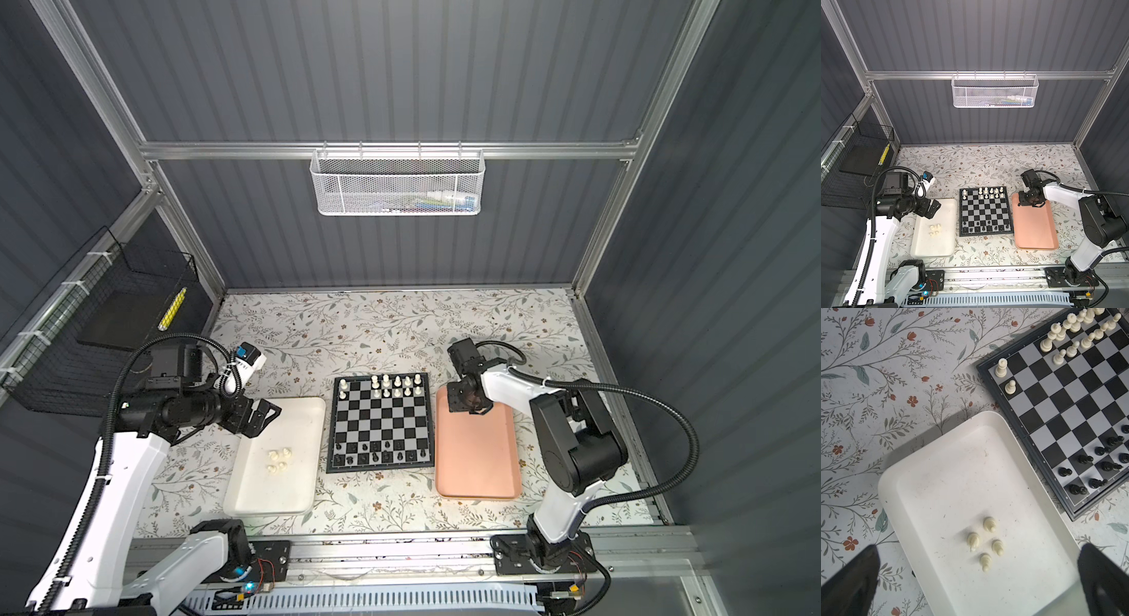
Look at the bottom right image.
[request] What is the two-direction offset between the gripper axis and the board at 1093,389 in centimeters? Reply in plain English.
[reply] That's 17.7 centimeters right and 1.3 centimeters up.
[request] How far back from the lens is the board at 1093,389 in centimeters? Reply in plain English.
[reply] 30.7 centimeters, roughly.
